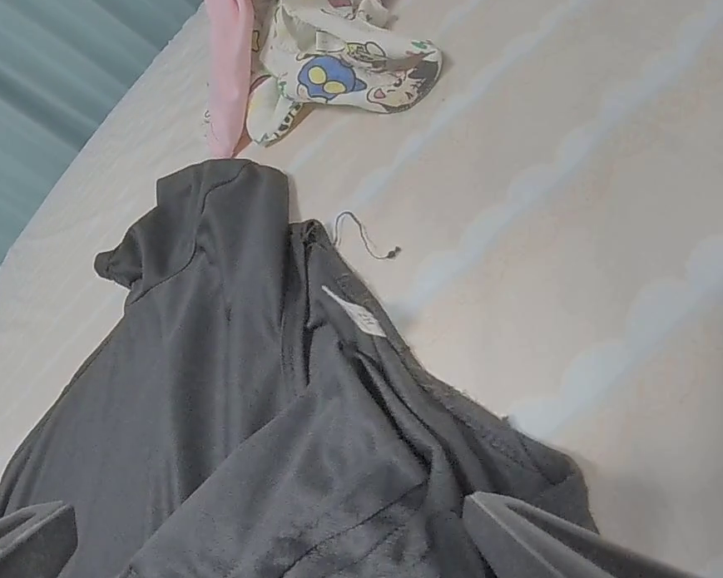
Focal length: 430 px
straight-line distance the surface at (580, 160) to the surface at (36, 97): 1.738 m
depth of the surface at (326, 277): 0.222 m
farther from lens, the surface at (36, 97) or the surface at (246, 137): The surface at (36, 97)
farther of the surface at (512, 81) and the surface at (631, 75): The surface at (512, 81)
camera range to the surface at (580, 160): 0.177 m
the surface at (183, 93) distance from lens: 0.590 m
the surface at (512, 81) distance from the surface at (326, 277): 0.144 m
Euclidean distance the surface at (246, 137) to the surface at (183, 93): 0.336 m
